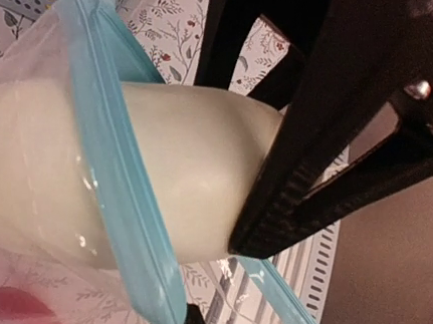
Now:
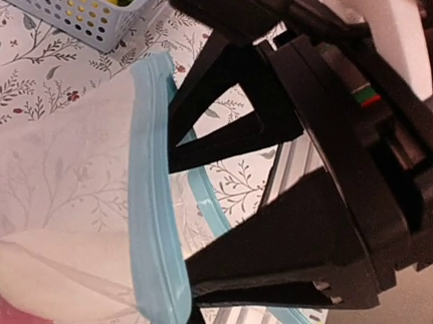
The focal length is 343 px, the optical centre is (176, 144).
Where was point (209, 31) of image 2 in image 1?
[194, 18]
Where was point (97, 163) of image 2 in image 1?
hidden
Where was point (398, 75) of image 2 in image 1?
moved
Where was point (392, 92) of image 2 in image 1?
moved
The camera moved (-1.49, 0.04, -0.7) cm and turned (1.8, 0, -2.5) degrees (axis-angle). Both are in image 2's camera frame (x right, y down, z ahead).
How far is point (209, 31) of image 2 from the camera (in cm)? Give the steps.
Same point in image 1: (194, 18)
Lens distortion: too large to triangulate
Estimated depth ≈ 47.8 cm
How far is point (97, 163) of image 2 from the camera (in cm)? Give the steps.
Same point in image 1: hidden, so can't triangulate
Estimated depth ≈ 33.6 cm
